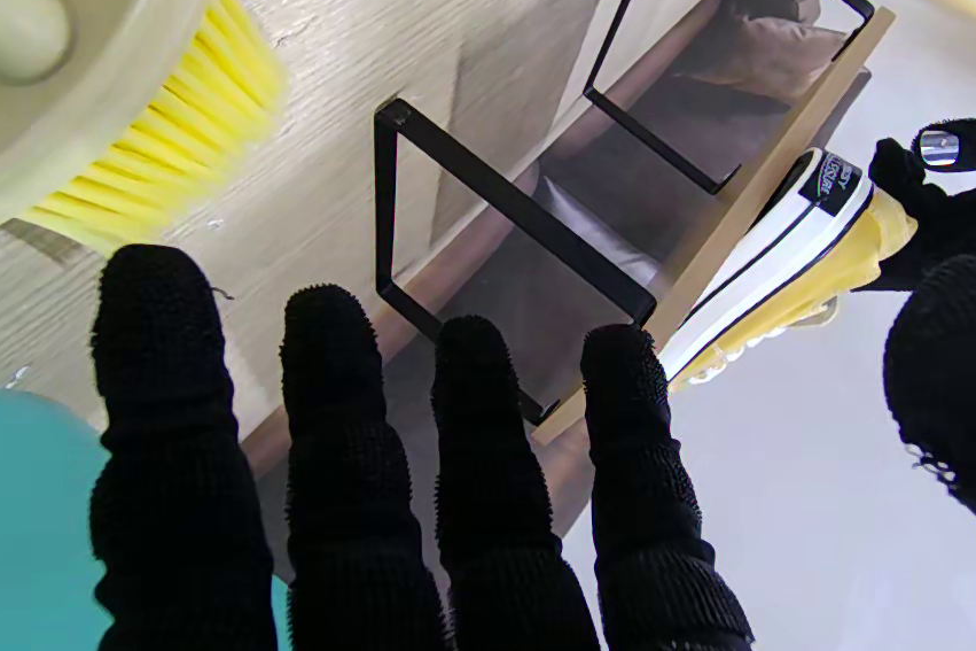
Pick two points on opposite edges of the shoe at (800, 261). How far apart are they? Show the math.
Real size ~ 14.8 cm
Opposite edges: (696, 383), (869, 181)
Apparent size = sqrt((869 - 696)**2 + (383 - 181)**2) = 266 px
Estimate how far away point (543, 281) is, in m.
0.540
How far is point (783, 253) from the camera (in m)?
0.301
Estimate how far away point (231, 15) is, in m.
0.159
